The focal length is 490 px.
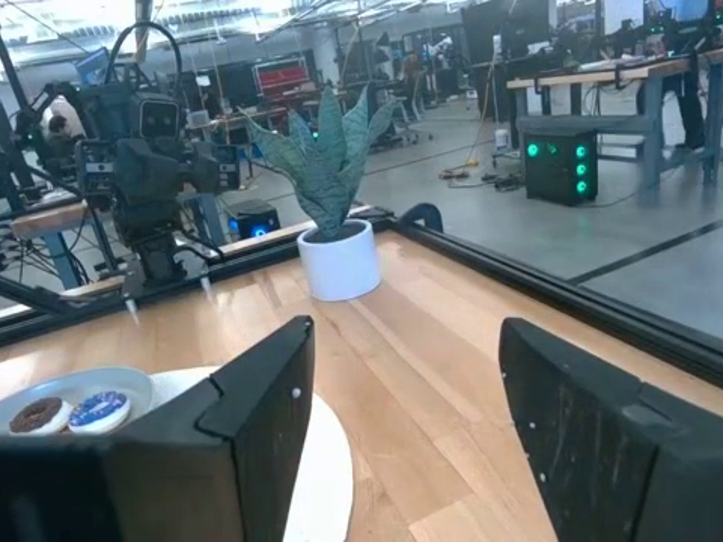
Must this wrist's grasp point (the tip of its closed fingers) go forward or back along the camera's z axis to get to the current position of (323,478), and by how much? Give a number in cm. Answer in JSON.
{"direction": "forward", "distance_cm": 22.2}

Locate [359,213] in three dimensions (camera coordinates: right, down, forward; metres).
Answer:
(-0.004, -0.100, 0.847)

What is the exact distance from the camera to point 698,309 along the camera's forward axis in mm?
2081

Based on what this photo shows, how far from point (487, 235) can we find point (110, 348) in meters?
3.006

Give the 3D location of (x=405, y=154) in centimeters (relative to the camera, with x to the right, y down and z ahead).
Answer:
(45.2, -118.8, 498.1)

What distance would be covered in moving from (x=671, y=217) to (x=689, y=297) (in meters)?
1.101

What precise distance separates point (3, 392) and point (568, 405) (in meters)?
0.635

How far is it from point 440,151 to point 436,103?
46.2 cm

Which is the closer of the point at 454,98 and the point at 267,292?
the point at 267,292

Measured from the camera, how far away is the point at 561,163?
356.3cm

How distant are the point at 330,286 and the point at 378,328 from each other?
10.5cm

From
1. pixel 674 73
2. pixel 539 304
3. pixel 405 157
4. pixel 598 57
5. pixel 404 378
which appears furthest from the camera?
pixel 405 157

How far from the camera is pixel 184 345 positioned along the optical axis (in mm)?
565

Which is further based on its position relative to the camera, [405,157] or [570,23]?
[405,157]

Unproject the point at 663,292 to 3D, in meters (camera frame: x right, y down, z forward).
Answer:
(1.401, 0.101, 2.261)

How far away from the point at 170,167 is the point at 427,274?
332 millimetres

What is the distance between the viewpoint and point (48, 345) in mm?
638

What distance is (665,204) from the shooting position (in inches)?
129.83

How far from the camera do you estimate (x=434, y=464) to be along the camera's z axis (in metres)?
0.328

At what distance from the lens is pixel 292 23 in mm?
4132

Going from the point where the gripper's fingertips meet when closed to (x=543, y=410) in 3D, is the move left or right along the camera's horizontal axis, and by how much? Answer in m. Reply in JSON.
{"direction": "right", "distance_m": 0.022}

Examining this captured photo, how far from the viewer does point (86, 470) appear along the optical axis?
3.7cm

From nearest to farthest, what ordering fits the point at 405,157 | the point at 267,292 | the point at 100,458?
the point at 100,458
the point at 267,292
the point at 405,157

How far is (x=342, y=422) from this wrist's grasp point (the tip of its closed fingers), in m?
0.296

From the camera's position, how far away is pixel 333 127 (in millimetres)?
555

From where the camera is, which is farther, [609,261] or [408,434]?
[609,261]

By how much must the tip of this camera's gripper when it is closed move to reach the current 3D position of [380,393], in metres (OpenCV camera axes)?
(0.006, 0.085, 0.302)
